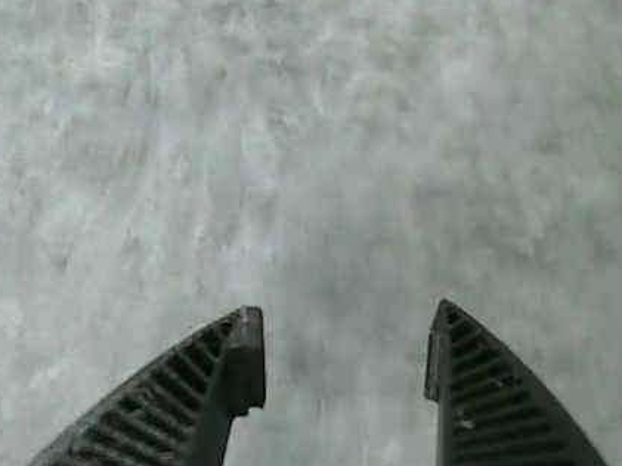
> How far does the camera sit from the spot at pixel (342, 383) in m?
0.142 meters
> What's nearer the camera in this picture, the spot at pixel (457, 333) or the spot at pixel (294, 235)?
The spot at pixel (457, 333)
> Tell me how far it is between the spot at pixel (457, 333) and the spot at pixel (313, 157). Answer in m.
0.046 meters
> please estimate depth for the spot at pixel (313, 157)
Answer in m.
0.137 meters
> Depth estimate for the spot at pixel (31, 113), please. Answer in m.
0.137 meters
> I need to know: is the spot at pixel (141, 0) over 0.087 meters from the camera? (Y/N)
Y
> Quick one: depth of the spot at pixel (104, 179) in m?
0.138 meters
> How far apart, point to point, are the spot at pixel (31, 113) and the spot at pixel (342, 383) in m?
0.085 meters
